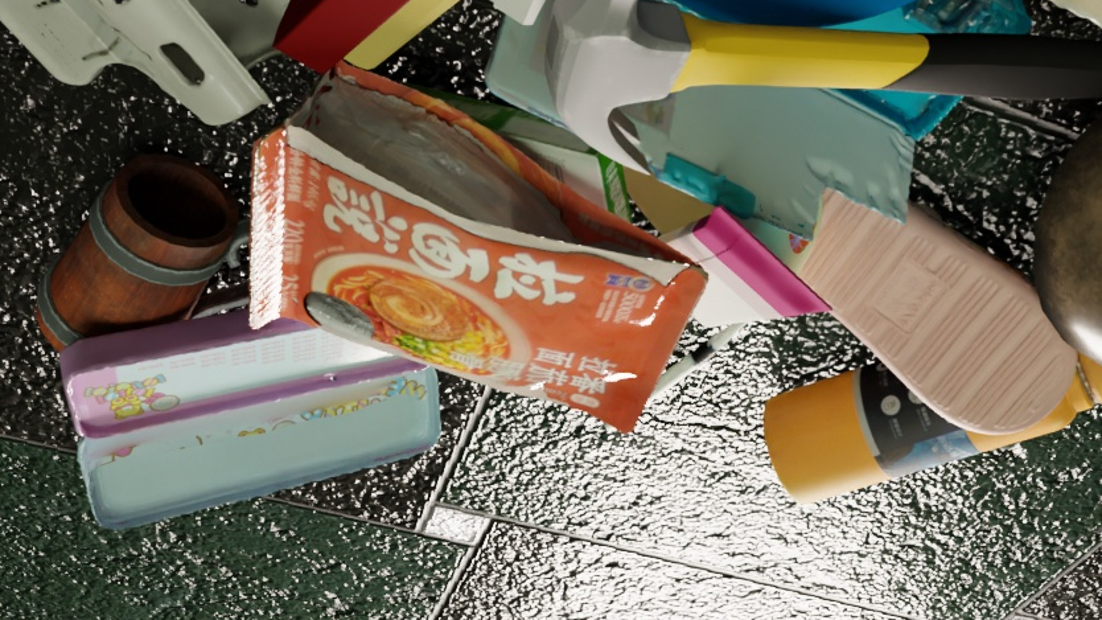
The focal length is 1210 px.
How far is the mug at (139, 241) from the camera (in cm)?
69.8
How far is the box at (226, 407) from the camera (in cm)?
73.7
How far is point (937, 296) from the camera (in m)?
0.659
